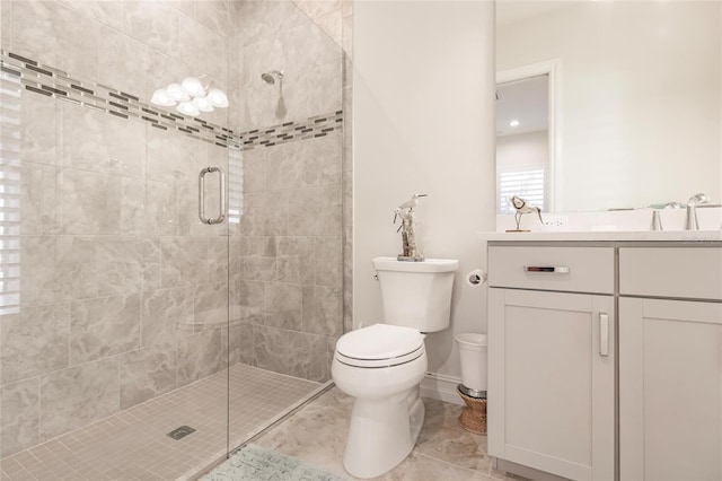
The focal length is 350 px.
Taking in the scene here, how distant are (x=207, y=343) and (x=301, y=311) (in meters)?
0.56

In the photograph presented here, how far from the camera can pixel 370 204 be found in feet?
7.02

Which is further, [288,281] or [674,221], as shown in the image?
[288,281]

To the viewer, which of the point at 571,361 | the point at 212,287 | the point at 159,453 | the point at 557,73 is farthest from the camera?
the point at 212,287

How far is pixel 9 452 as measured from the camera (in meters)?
1.39

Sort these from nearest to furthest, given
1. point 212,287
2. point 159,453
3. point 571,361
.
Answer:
1. point 571,361
2. point 159,453
3. point 212,287

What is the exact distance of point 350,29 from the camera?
221 centimetres

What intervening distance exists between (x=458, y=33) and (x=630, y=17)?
2.46ft

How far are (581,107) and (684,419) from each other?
130cm

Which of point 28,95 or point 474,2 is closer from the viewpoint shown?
point 28,95

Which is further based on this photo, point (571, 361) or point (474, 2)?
point (474, 2)

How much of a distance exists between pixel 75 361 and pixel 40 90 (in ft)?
3.96

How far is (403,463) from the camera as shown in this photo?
1.36m

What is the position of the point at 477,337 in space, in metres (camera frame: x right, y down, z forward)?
(0.59, 0.48, 1.76)

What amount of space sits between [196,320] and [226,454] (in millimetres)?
850

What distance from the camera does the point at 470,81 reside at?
6.06 ft

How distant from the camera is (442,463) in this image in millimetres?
1360

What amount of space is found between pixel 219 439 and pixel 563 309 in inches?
56.4

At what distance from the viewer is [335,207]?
7.14 ft

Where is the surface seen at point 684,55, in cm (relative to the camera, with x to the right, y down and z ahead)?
(135, -77, 146)

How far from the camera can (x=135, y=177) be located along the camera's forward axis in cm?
184

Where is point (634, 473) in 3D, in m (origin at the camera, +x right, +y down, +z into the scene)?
(0.81, 0.69, 1.04)

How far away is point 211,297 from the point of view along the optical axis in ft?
6.77
